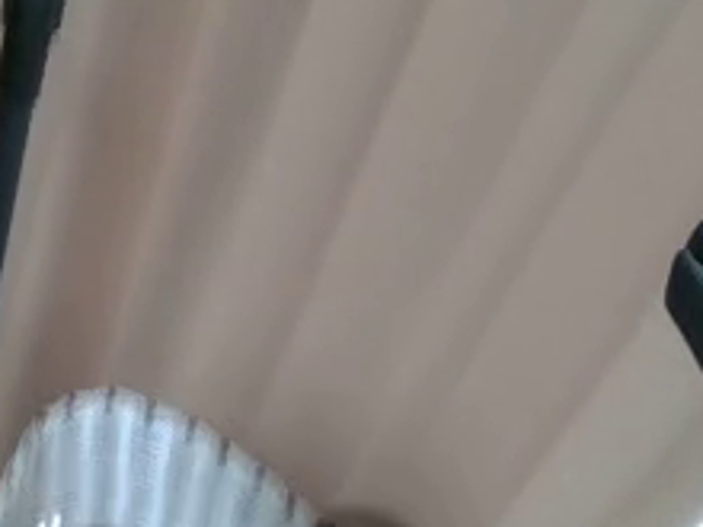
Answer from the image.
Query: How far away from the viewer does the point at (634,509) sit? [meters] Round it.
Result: 1.11 m
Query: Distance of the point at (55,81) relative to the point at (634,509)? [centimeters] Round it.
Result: 73 cm
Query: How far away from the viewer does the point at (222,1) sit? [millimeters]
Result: 767 mm
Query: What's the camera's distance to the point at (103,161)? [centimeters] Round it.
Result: 85 cm
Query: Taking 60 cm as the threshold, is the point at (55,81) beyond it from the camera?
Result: yes
